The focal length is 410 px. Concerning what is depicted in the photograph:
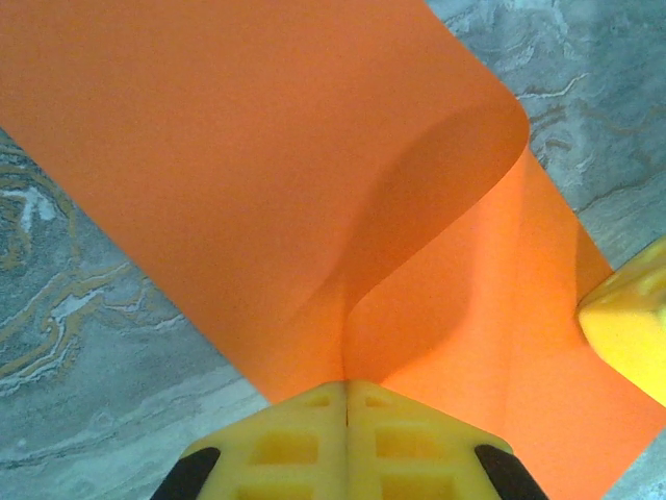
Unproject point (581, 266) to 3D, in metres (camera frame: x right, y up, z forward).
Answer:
(0.072, -0.005, 0.120)

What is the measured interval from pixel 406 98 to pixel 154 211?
6.9 cm

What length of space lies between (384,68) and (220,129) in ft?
0.147

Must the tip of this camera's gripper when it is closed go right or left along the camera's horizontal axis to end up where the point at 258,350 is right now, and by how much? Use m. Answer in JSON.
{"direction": "left", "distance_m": 0.021}

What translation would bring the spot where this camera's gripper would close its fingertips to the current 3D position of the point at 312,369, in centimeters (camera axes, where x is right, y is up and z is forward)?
(-0.8, 0.5, 1.1)

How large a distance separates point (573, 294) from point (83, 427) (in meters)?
0.134

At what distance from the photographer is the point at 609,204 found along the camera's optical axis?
0.401ft

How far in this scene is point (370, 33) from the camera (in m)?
0.104

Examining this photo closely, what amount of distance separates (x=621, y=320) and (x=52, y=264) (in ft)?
0.439

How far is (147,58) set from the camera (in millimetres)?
92

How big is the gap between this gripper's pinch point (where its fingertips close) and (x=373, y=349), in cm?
1.8

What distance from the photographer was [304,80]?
0.100 m

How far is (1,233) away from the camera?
88 mm

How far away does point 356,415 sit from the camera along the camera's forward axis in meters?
0.073

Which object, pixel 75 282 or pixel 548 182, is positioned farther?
pixel 548 182

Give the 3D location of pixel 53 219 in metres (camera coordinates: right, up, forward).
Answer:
(-0.063, 0.007, 0.090)

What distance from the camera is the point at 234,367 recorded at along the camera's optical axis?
100 millimetres

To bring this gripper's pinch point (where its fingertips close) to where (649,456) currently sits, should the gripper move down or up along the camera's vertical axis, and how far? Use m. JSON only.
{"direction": "down", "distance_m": 0.031}

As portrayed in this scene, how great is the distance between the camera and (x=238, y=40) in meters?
0.097

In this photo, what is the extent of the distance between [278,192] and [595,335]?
3.75 inches

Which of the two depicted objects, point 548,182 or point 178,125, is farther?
point 548,182

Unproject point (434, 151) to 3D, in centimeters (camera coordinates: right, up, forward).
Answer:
(2.6, 2.6, 10.8)

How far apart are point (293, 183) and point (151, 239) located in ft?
0.117

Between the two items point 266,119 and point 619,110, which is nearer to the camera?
point 266,119

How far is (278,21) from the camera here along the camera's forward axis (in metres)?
0.098
